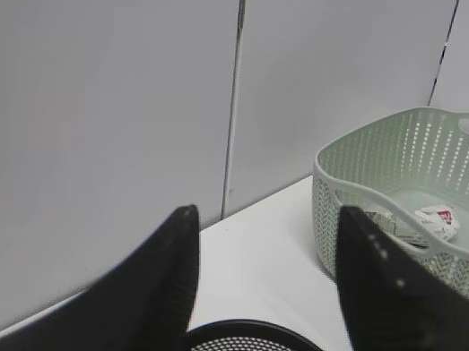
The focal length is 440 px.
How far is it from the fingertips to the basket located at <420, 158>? 396 millimeters
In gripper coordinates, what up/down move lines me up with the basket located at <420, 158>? 134 millimeters down
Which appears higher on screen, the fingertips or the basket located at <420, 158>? the basket located at <420, 158>
